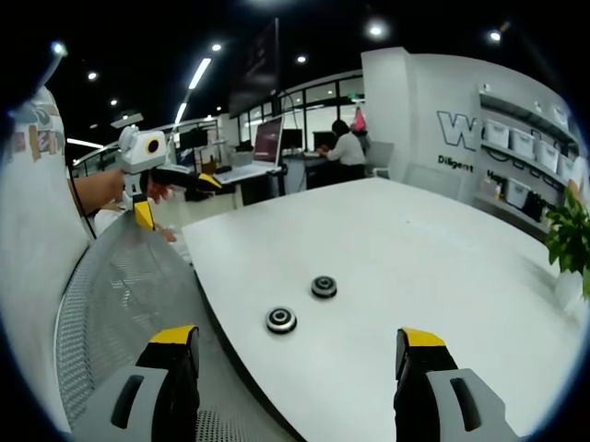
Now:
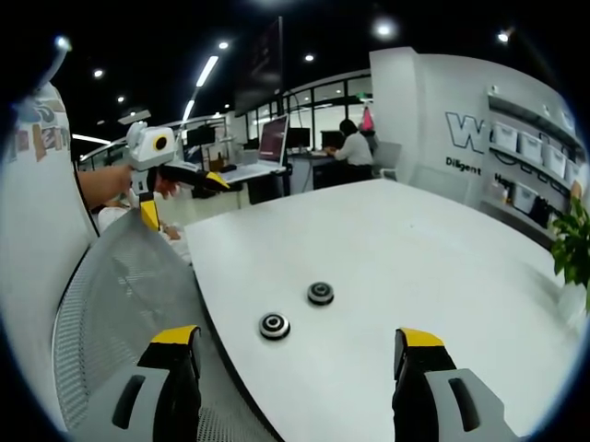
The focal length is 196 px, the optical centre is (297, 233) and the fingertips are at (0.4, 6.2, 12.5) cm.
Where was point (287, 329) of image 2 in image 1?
[293, 323]
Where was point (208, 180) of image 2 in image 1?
[202, 182]
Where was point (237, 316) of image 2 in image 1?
[242, 312]
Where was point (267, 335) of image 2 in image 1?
[274, 329]
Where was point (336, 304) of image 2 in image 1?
[340, 298]
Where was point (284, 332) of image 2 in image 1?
[291, 326]
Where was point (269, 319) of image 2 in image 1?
[276, 314]
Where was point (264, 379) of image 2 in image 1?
[273, 374]
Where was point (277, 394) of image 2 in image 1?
[287, 388]
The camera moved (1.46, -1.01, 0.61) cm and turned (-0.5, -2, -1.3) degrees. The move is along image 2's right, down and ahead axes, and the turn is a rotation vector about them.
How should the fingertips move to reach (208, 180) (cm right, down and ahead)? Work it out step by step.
Same point in image 1: (202, 182)
Lens distortion: too large to triangulate
Depth by eye ≈ 28.5 cm
Right of the camera ≈ -14.3 cm
Down from the camera ≈ -8.5 cm
From the fingertips = (right, down, depth) - fingertips = (-14.3, -8.5, 28.5) - (0.4, 6.2, 12.5) = (-14.7, -14.7, 16.0) cm
Would closing now pinch that exact spot? no
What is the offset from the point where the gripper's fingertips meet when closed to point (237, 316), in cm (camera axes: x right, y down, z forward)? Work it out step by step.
Same point in image 1: (242, 312)
Lens distortion: too large to triangulate
Depth by eye ≈ 28.0 cm
Right of the camera ≈ -9.5 cm
Down from the camera ≈ 13.2 cm
From the fingertips = (right, down, depth) - fingertips = (-9.5, 13.2, 28.0) - (0.4, 6.2, 12.5) = (-9.9, 7.0, 15.5) cm
Would closing now pinch that exact spot? no
